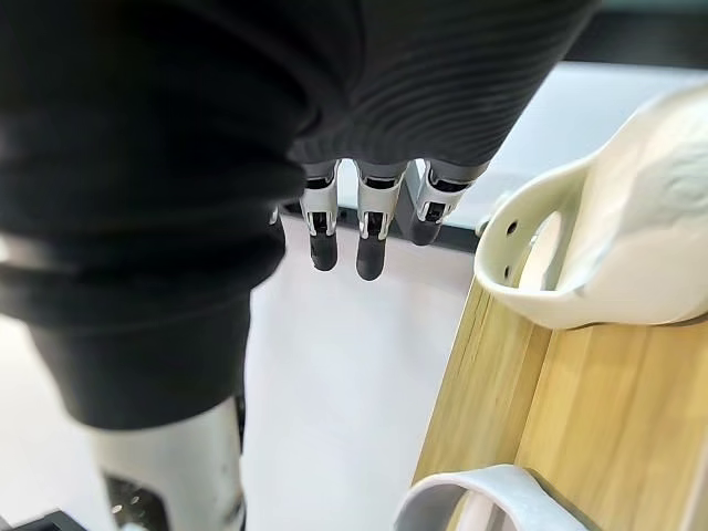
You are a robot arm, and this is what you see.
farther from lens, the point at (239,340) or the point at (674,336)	The point at (674,336).
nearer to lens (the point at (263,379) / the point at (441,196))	The point at (441,196).
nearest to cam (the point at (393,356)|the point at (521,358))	The point at (521,358).
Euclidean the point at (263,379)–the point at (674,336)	429 mm.
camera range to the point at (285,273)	469 mm.
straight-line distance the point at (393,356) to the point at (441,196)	294 mm.
